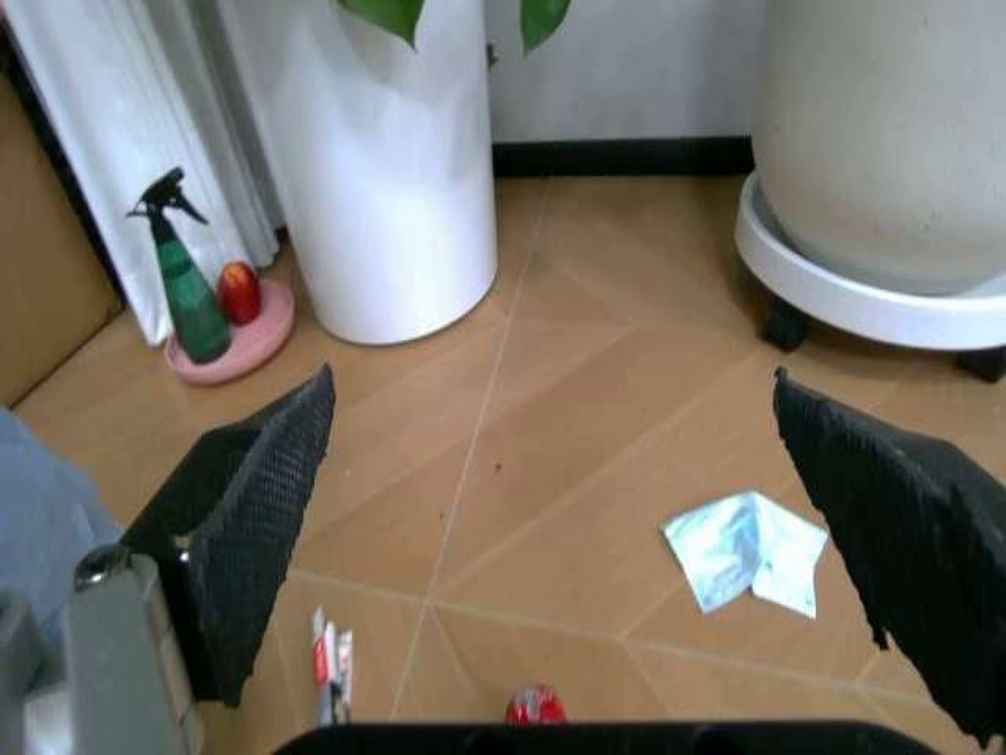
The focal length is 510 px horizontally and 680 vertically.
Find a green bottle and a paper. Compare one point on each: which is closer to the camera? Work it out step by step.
Green bottle: at (200, 329), depth ≈ 83.1 cm
Paper: at (739, 543), depth ≈ 52.0 cm
Comparison: 52.0 < 83.1
Closer: paper
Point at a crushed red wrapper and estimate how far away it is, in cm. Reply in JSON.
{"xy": [536, 707], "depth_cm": 40.8}
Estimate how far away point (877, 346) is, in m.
0.69
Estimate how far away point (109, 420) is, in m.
0.80
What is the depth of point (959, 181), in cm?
50.7
